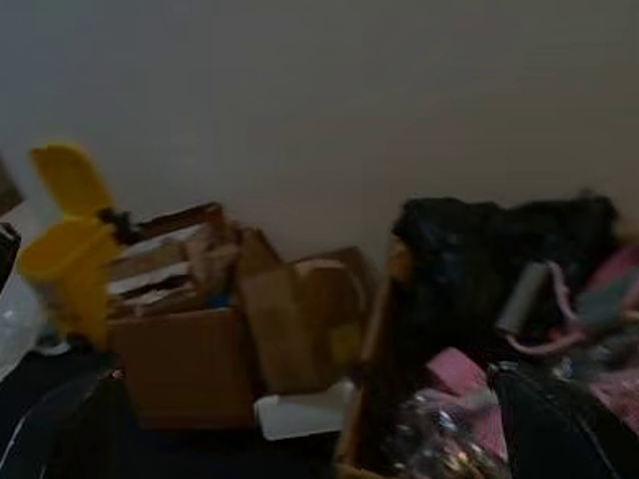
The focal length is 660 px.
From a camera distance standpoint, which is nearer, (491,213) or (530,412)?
(530,412)

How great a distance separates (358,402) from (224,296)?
410mm

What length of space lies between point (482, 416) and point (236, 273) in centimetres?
58.4

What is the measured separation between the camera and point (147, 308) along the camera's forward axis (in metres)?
1.141

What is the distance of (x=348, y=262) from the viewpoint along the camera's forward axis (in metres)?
1.189

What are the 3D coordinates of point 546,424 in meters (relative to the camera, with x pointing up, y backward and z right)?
(-0.025, -0.092, 0.031)

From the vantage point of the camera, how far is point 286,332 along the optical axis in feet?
3.629

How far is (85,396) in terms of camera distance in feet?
0.287

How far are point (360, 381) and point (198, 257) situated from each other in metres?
0.440

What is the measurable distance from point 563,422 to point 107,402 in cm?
6.3

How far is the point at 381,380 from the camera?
0.872 m

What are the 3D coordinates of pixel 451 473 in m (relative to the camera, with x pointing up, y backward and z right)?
(-0.246, -0.699, 0.138)

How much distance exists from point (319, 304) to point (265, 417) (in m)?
0.223

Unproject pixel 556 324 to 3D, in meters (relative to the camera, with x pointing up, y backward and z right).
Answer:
(-0.105, -0.838, 0.287)

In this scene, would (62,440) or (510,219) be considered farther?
(510,219)

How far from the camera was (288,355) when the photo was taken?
1119 millimetres

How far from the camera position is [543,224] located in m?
0.920

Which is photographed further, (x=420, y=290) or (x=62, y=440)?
(x=420, y=290)

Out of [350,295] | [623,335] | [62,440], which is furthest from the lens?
[350,295]

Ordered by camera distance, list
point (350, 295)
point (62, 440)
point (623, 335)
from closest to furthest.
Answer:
point (62, 440) < point (623, 335) < point (350, 295)

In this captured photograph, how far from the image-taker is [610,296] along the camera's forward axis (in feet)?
2.620

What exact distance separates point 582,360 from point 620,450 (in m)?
0.742

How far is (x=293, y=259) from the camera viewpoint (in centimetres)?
129.4
